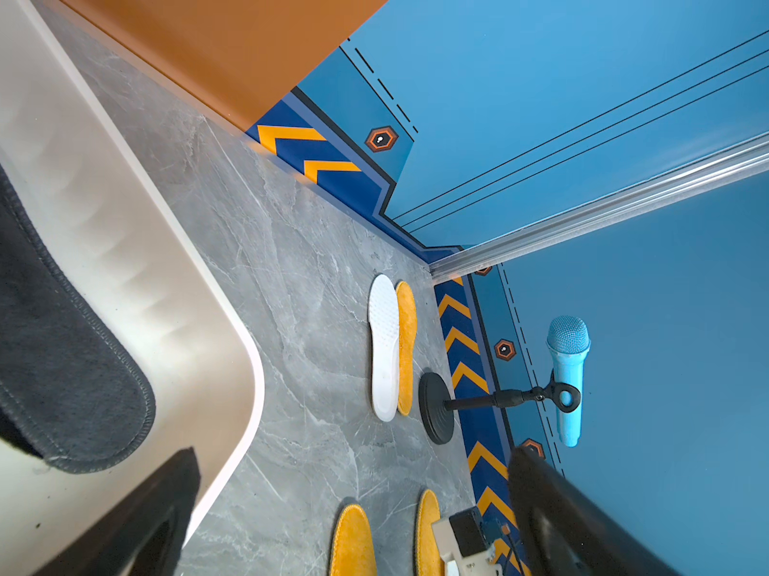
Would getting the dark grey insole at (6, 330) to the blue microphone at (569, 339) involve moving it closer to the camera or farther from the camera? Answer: farther
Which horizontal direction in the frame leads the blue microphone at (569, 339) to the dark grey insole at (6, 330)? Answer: left
